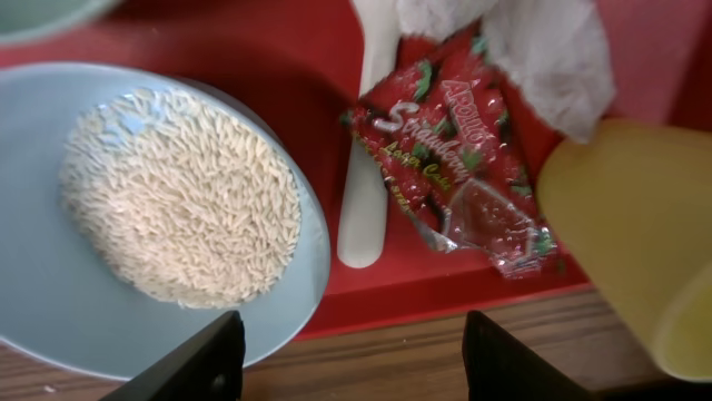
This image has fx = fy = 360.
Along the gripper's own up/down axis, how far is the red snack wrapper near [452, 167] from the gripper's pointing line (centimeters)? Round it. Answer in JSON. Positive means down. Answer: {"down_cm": -2}
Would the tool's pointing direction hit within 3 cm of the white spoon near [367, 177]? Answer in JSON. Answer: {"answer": true}
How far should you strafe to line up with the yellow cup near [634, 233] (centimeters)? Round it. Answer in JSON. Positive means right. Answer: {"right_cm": 9}
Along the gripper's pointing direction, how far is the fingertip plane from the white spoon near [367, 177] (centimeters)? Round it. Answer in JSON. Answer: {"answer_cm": 8}
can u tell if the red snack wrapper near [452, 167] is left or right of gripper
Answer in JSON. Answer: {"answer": "right"}
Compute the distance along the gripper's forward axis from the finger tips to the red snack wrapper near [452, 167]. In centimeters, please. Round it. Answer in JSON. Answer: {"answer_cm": 7}
